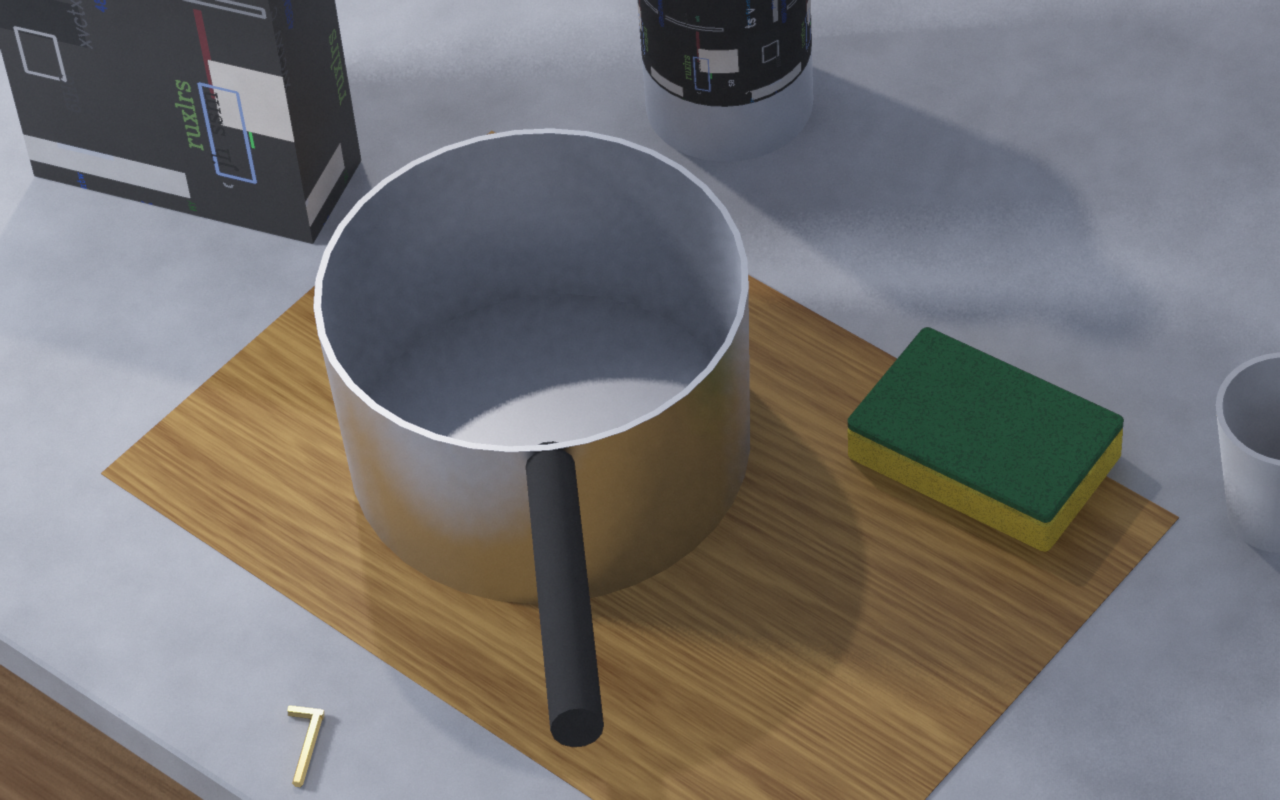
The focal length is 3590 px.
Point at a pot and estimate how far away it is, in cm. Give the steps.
Pixel: (535, 349)
Edges: (352, 482), (749, 391)
Size in pixels = √((749 - 352)² + (482 - 391)²) = 407 px
Real size ≈ 19.1 cm
Depth = focal length · real size / size in pixels = 3590 · 19.1 / 407 = 168.5 cm
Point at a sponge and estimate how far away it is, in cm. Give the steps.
Pixel: (985, 438)
Edges: (876, 384), (1094, 489)
Size in pixels = √((1094 - 876)² + (489 - 384)²) = 242 px
Real size ≈ 11.5 cm
Depth = focal length · real size / size in pixels = 3590 · 11.5 / 242 = 170.6 cm
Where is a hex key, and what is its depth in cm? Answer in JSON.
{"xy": [308, 741], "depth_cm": 162.3}
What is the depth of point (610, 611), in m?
1.665
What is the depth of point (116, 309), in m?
1.808
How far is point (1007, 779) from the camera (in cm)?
159.3
